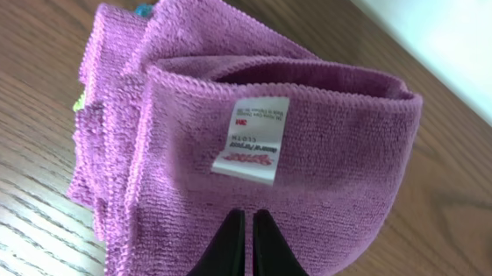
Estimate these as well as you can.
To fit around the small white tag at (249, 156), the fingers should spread two centimetres.
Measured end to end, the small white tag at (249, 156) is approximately three centimetres.
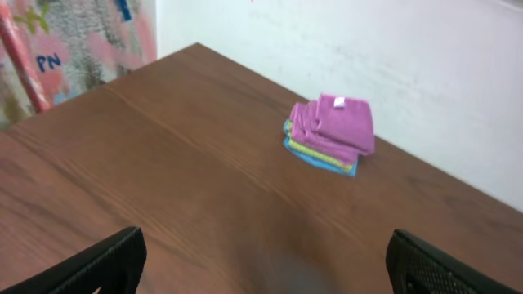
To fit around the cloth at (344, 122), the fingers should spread twelve centimetres.
